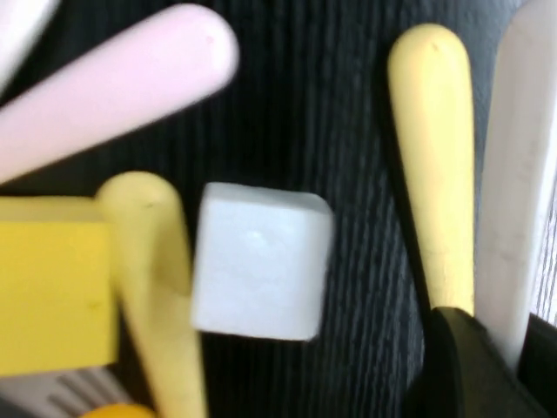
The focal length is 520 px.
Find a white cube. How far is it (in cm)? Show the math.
Position in the image: (265, 239)
Endpoints: (252, 336), (270, 189)
Size in the image = √((270 − 252)² + (336 − 189)²) = 148 px
Physical size ≈ 4.1 cm
Distance = focal length × physical size / size in the image = 520 × 4.1 / 148 = 14.4 cm
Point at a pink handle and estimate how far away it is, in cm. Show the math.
Position in the image: (177, 57)
Endpoints: (89, 52), (128, 131)
Size in the image = √((128 − 89)² + (131 − 52)²) = 88 px
Physical size ≈ 2.2 cm
Distance = focal length × physical size / size in the image = 520 × 2.2 / 88 = 13.0 cm
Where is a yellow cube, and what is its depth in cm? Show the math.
Position in the image: (57, 304)
Endpoints: (57, 198), (57, 368)
Size in the image = 368 − 198 = 170 px
Physical size ≈ 4.3 cm
Distance = focal length × physical size / size in the image = 520 × 4.3 / 170 = 13.2 cm
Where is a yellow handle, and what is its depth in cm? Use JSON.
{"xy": [430, 84], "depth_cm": 15.0}
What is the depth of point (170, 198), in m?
0.15
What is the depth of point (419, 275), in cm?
17.1
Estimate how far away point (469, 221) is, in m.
0.16
